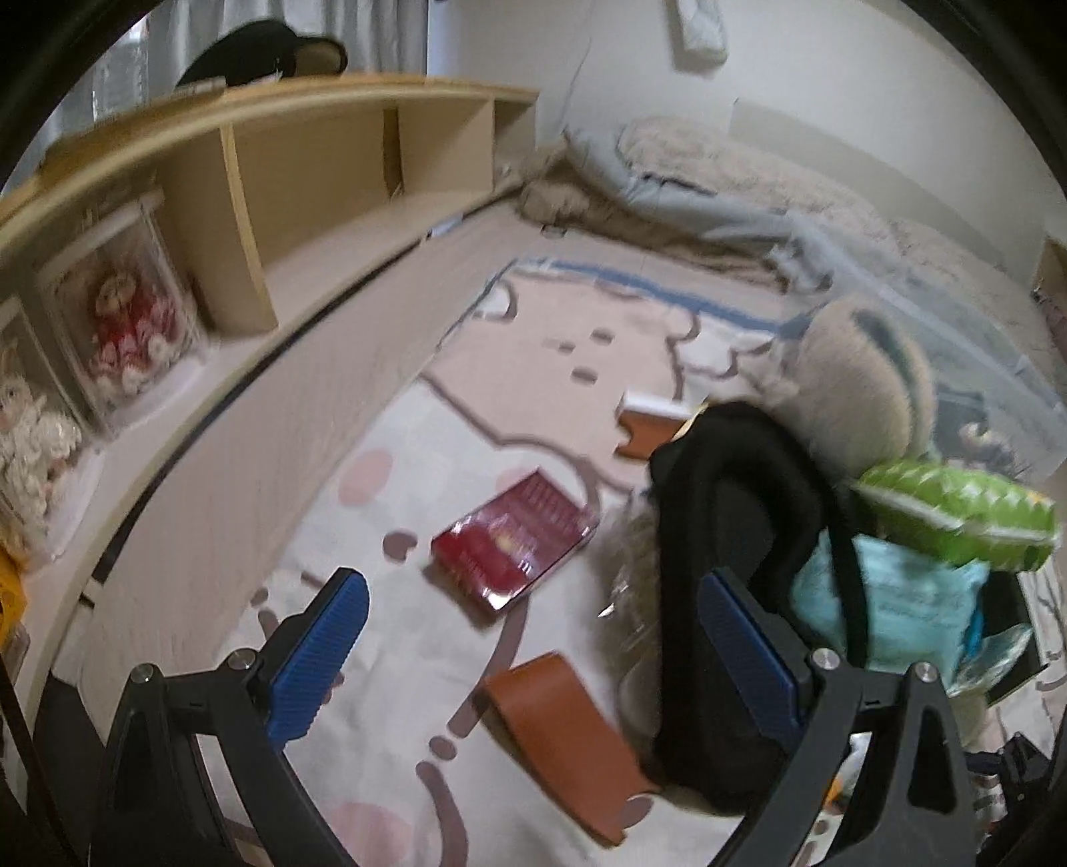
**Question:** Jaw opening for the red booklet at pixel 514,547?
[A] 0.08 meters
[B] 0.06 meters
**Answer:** [B] 0.06 meters

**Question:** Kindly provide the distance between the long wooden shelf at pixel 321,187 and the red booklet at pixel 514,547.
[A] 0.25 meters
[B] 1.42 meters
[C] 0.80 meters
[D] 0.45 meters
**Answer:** [C] 0.80 meters

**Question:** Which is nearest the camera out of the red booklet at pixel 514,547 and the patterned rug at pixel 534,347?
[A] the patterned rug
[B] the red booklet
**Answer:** [B] the red booklet

